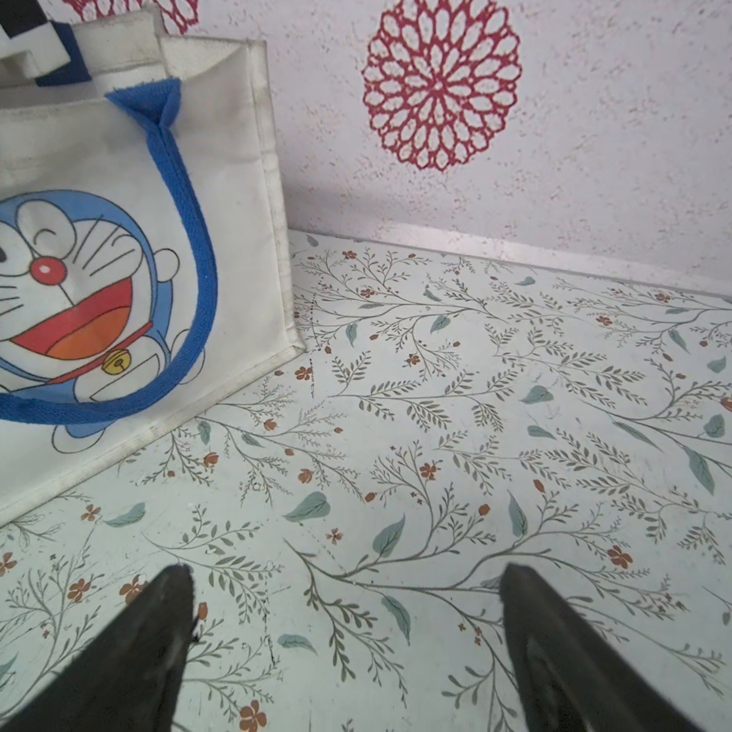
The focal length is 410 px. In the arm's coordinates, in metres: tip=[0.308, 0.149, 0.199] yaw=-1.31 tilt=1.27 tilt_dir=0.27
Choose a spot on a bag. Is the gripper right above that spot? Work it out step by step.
Bag: pixel (50, 247)
Spot straight below the gripper: (358, 722)
Offset right in the image ≈ -0.167 m
Offset up in the image ≈ 0.167 m
Image right, in the arm's axes = (cos(yaw), sin(yaw)) = (cos(-1.31), sin(-1.31)) = (0.258, -0.966)
Image up, in the arm's axes = (-sin(yaw), cos(yaw)) = (0.966, 0.258)
Move = offset right × image right + offset up × image up = -0.167 × (0.258, -0.966) + 0.167 × (0.966, 0.258) = (0.118, 0.204) m
New position = tip + move = (0.308, 0.149) + (0.118, 0.204) = (0.426, 0.353) m
Distance to move = √(0.118² + 0.204²) = 0.236 m
Lined up (within 0.02 m)? 0.236 ≥ 0.02, so no
